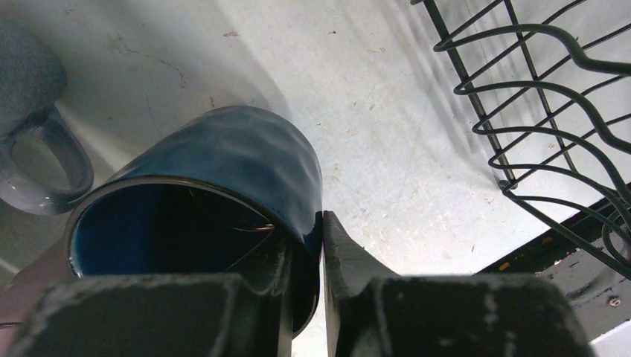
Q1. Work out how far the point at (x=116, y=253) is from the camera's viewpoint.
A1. ~123 mm

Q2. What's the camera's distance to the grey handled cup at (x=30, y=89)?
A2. ~126 mm

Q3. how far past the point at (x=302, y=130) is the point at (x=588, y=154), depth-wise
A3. ~41 mm

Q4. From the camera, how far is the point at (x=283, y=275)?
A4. ~76 mm

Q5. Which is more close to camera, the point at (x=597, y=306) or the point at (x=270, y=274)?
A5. The point at (x=270, y=274)

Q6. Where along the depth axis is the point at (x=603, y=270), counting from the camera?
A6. ~279 mm

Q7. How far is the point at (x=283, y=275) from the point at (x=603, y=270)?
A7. ~335 mm

